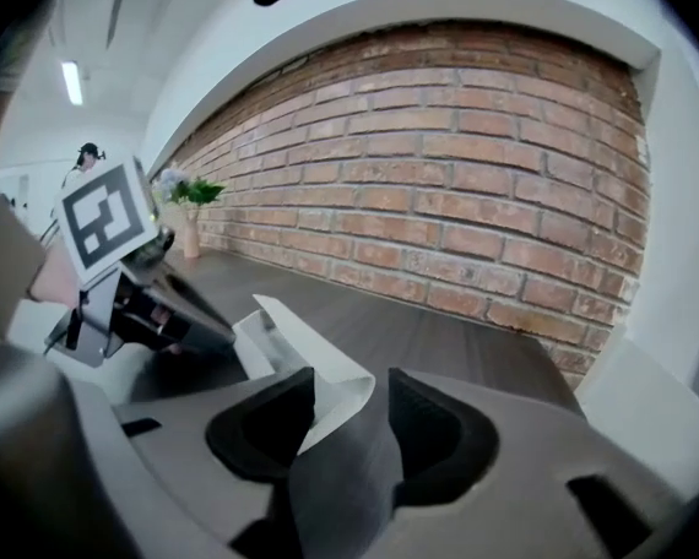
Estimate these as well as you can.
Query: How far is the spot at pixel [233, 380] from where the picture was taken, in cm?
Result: I'd estimate 14.6 cm.
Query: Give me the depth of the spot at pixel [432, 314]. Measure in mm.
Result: Maybe 338 mm.
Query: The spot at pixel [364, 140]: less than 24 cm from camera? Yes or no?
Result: No
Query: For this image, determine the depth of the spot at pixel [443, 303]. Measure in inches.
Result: The camera is 13.6 in from the spot at pixel [443, 303].
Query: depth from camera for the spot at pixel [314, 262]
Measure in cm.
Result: Close to 47.9 cm.
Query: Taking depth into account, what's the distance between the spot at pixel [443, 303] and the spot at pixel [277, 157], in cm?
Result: roughly 59.4 cm
